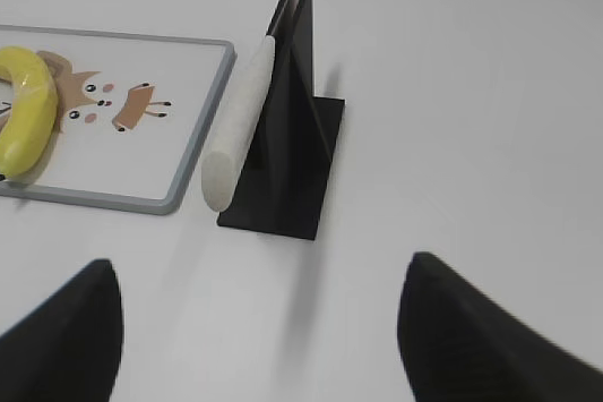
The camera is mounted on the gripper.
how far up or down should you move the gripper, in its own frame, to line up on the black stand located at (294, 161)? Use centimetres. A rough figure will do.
For the arm to point straight at the black stand located at (294, 161), its up/down shift in gripper coordinates is 9 cm down.
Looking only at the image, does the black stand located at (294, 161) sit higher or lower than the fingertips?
The black stand located at (294, 161) is higher in the image.
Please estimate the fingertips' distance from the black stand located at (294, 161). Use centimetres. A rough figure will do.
About 32 cm from the black stand located at (294, 161).
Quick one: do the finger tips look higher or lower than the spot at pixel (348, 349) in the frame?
In the frame, the finger tips appear higher than the spot at pixel (348, 349).
